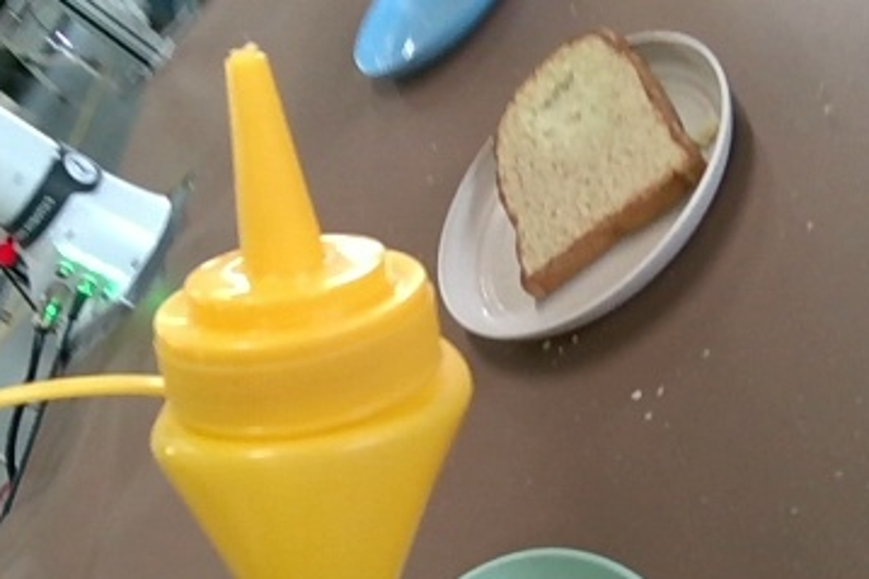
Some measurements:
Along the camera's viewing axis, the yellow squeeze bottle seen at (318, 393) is 11.3 centimeters out.
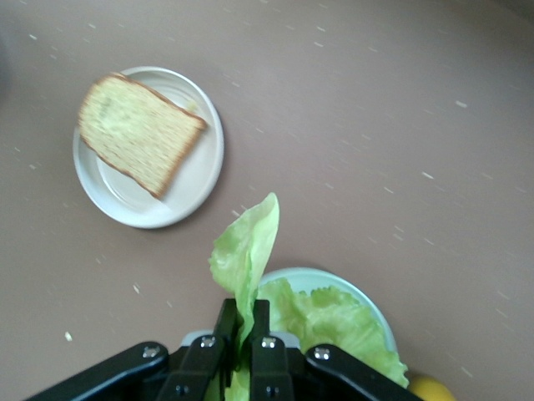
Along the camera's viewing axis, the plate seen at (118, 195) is 42.4 centimeters out.
